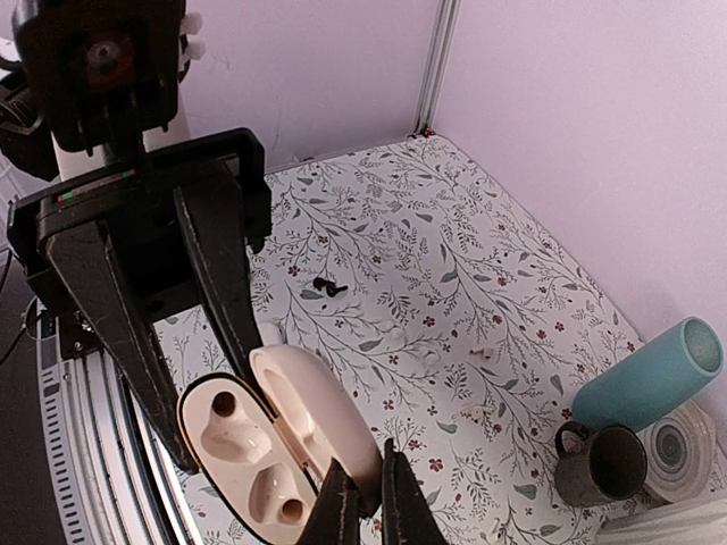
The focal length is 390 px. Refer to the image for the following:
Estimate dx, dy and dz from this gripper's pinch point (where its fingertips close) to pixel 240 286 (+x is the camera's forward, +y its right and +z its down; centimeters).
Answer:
(1.8, -3.9, -4.7)

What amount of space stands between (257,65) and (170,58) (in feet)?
2.023

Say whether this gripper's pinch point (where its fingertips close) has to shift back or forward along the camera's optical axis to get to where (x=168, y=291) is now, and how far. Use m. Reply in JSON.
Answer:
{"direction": "forward", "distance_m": 0.049}

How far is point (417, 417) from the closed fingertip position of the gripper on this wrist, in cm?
37.5

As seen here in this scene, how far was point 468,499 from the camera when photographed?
381 millimetres

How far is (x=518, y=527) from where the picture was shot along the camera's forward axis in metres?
0.359

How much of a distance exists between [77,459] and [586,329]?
74.3cm

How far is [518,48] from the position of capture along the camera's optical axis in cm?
57.8

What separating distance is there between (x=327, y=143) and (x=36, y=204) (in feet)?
2.447

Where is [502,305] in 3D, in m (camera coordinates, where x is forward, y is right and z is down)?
(0.560, 0.208, 0.054)

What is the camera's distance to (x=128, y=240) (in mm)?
118

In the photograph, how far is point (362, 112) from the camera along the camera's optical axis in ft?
2.584

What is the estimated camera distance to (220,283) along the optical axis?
11.0 cm

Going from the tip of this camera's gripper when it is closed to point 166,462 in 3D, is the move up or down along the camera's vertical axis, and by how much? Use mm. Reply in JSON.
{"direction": "down", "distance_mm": 170}

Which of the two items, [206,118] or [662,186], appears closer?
[662,186]

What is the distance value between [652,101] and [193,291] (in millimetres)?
597

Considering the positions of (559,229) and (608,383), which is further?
(559,229)

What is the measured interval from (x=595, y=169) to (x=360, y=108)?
1.596 ft

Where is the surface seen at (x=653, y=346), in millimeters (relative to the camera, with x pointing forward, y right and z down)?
(331, 309, 82)

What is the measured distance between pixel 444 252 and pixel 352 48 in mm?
423

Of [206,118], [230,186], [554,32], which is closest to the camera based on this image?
[230,186]

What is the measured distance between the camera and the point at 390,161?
75.6 cm

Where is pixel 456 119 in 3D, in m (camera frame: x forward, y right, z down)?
(0.794, 0.200, -0.330)

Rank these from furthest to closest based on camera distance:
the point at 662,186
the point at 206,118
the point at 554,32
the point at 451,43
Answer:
1. the point at 451,43
2. the point at 206,118
3. the point at 554,32
4. the point at 662,186

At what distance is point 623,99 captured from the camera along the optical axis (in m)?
0.450

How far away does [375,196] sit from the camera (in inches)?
26.83
